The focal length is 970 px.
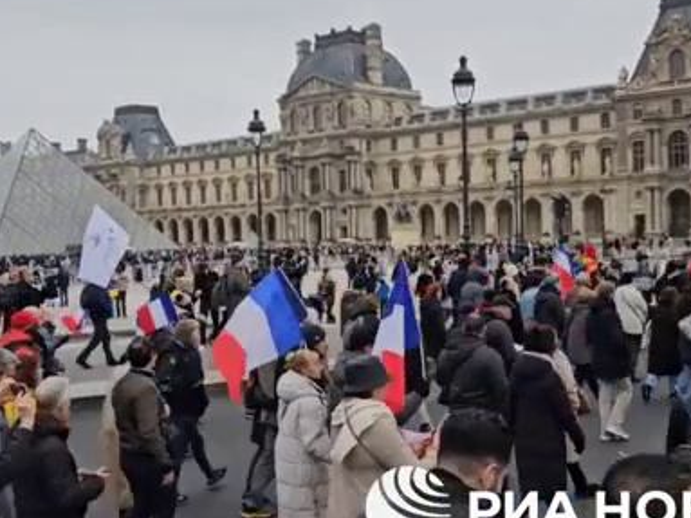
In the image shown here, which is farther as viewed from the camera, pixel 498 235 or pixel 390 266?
pixel 498 235

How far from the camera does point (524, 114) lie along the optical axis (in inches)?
2705

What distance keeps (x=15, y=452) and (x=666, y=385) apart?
8.73 m

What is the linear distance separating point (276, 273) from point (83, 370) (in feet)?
25.3

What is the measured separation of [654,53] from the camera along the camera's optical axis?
59.3 metres

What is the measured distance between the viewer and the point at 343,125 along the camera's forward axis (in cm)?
7668

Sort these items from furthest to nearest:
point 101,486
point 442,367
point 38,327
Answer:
1. point 38,327
2. point 442,367
3. point 101,486

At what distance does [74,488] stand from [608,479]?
259cm

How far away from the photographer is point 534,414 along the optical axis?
555cm

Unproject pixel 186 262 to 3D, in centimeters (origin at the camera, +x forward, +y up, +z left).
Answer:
(4450, -17, 727)

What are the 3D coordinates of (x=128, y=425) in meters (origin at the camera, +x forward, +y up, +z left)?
(5.06, -0.87, 1.13)

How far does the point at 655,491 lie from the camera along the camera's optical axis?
220 centimetres

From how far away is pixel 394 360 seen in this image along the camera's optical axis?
583 centimetres

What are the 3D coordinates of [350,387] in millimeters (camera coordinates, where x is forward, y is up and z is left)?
(4061, -538, -23)

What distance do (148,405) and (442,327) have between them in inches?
206

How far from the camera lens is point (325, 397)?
17.3 ft

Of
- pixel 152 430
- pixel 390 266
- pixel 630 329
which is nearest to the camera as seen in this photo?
pixel 152 430

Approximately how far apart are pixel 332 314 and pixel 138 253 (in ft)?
95.5

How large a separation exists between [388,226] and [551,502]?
2767 inches

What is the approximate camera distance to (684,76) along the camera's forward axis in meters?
58.2

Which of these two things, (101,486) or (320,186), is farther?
(320,186)

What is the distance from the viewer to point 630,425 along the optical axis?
912 cm

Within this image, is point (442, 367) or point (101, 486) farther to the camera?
point (442, 367)
